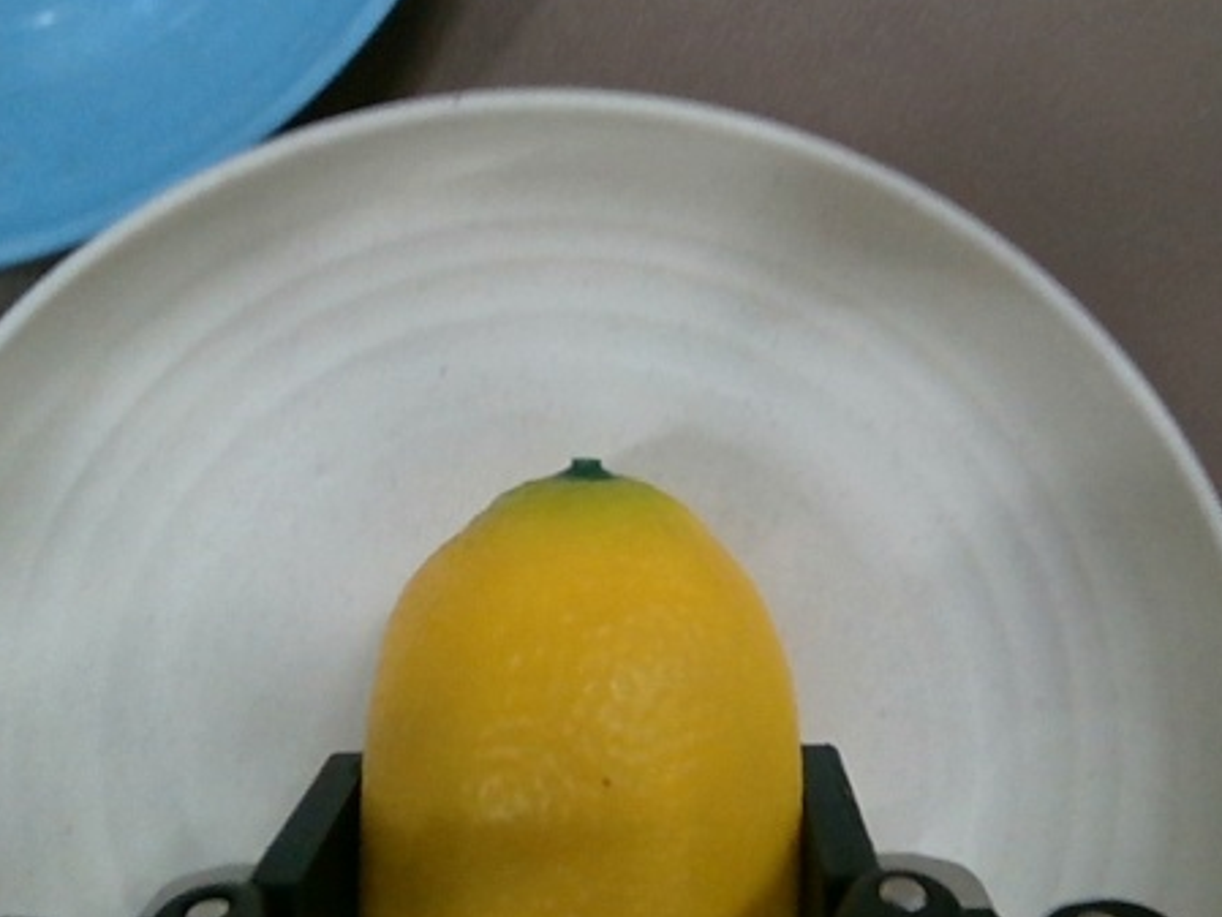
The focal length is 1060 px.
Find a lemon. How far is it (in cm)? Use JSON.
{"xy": [581, 787], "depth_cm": 12.1}
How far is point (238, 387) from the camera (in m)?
0.164
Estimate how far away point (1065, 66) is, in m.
0.179
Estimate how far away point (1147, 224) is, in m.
0.182
